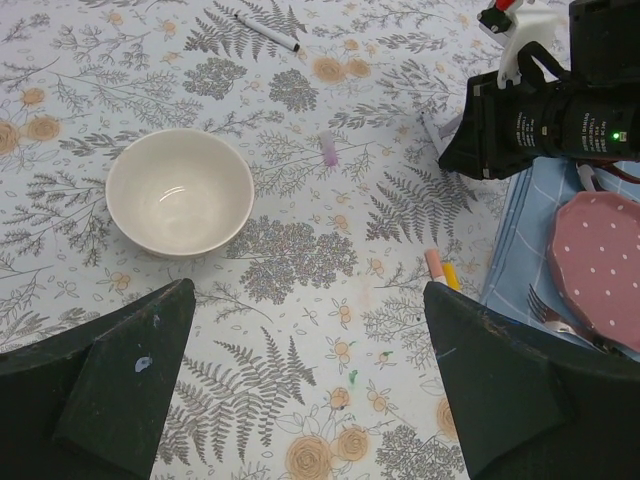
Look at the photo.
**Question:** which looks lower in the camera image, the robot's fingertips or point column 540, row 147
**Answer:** The robot's fingertips are lower in the camera image.

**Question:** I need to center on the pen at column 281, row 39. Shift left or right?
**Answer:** Left, that's it.

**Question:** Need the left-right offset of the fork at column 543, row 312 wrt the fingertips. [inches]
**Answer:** Close to 10.0 in to the right.

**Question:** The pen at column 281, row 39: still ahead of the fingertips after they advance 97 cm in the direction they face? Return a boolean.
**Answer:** False

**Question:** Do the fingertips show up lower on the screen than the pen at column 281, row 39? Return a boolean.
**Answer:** True.

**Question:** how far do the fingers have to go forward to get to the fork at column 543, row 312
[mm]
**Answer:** Approximately 135 mm.

